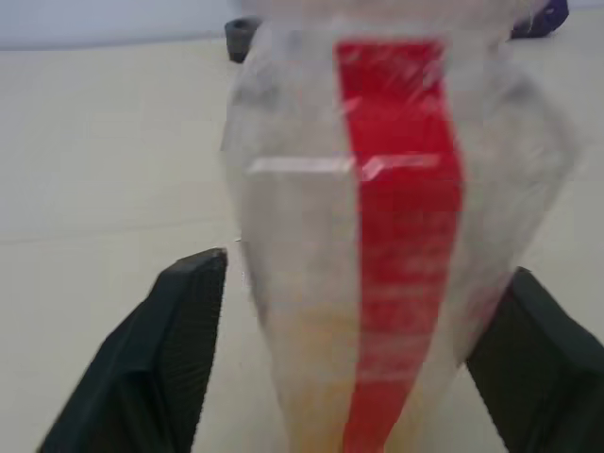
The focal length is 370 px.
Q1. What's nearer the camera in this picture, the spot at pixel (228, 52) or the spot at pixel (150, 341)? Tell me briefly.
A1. The spot at pixel (150, 341) is closer to the camera.

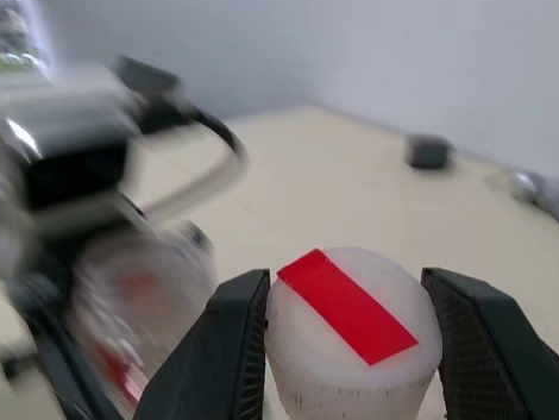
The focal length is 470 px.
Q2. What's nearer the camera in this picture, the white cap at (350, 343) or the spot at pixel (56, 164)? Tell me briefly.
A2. The white cap at (350, 343) is closer to the camera.

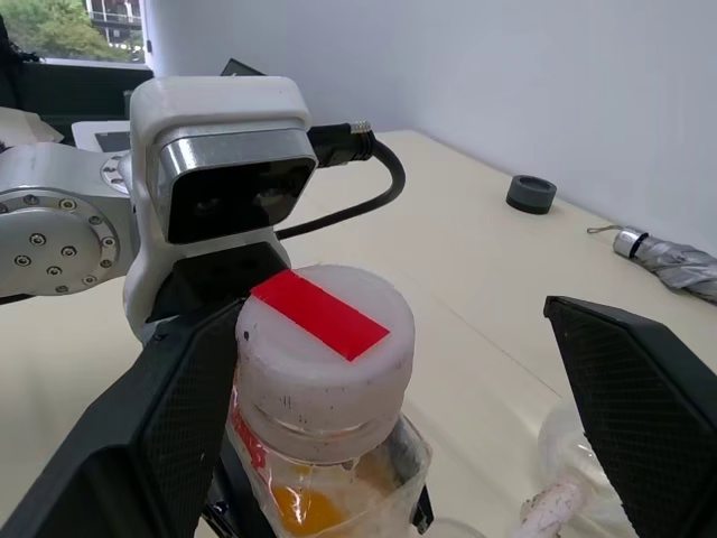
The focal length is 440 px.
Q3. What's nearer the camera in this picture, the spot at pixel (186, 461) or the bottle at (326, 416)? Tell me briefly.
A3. The spot at pixel (186, 461) is closer to the camera.

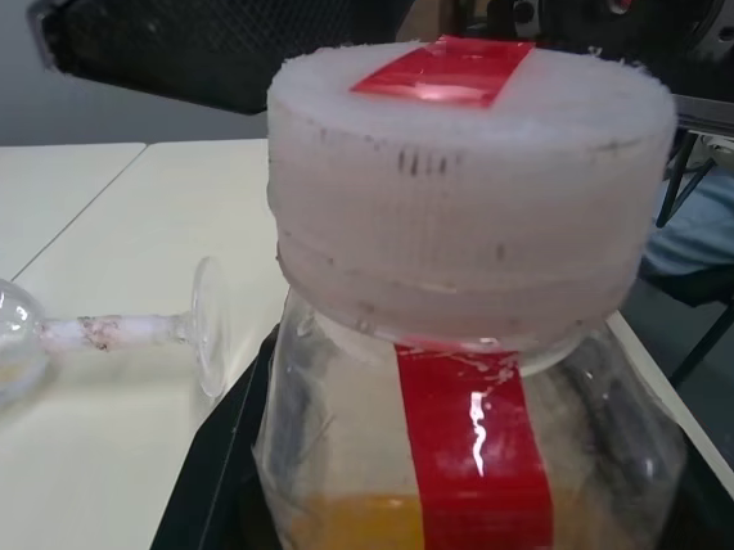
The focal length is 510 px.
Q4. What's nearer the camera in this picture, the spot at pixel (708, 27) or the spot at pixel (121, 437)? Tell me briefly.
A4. The spot at pixel (708, 27) is closer to the camera.

